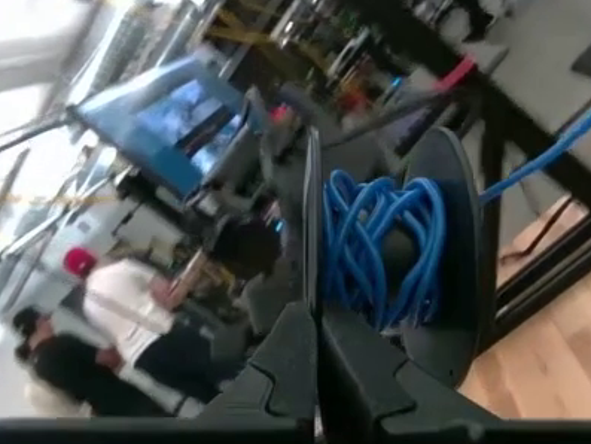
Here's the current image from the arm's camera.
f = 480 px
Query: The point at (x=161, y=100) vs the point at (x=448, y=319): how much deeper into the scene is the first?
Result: It's 1073 millimetres farther away.
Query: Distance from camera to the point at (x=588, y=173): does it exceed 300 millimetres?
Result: yes
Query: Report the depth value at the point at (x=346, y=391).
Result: Depth: 75 millimetres.
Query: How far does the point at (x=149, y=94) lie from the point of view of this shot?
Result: The depth is 1199 millimetres.
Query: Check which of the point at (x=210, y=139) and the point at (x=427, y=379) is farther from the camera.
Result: I think the point at (x=210, y=139).
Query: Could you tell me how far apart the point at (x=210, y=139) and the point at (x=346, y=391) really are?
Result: Just about 1202 millimetres.
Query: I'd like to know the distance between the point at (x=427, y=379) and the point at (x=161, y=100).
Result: Estimated: 1240 millimetres.
